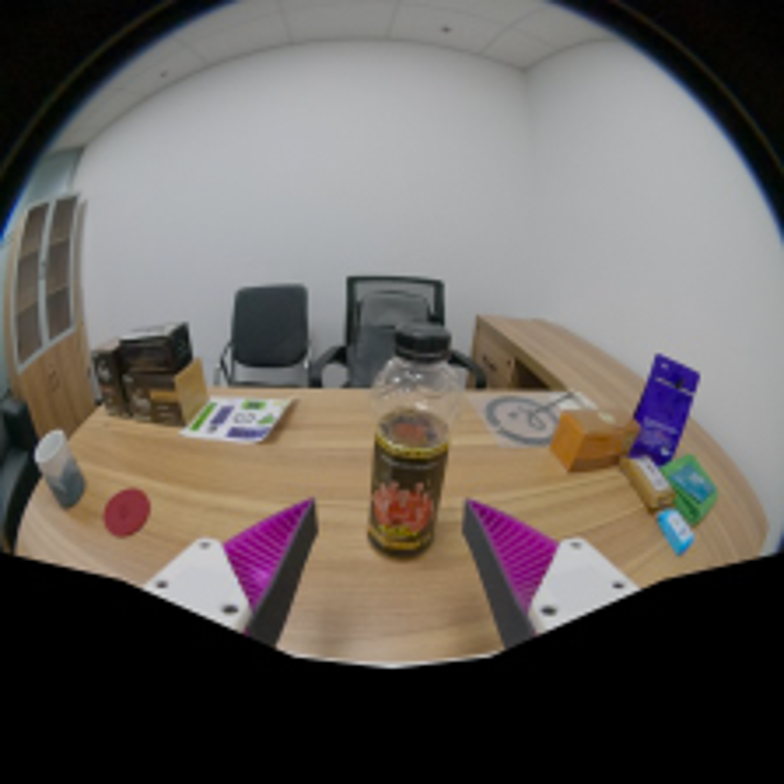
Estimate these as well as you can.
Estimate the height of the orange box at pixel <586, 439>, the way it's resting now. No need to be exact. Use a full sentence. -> As it sits, the orange box at pixel <586, 439> is 8 cm tall.
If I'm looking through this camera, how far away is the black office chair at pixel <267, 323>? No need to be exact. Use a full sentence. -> The black office chair at pixel <267, 323> appears at a camera distance of 134 cm.
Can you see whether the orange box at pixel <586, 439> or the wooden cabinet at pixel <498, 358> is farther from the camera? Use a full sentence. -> Of the orange box at pixel <586, 439> and the wooden cabinet at pixel <498, 358>, the more distant from the viewpoint is the wooden cabinet.
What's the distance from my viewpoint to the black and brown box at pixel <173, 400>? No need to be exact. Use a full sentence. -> The distance between the camera and the black and brown box at pixel <173, 400> comes out to 42 cm.
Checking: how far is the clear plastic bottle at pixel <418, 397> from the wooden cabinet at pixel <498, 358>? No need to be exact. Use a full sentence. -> The direct distance between the clear plastic bottle at pixel <418, 397> and the wooden cabinet at pixel <498, 358> works out to 102 cm.
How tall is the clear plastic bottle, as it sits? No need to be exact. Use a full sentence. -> In this pose, the height of the clear plastic bottle is 23 cm.
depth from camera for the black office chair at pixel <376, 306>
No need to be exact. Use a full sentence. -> In camera coordinates, the black office chair at pixel <376, 306> has a depth of 116 cm.
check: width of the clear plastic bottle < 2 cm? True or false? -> False
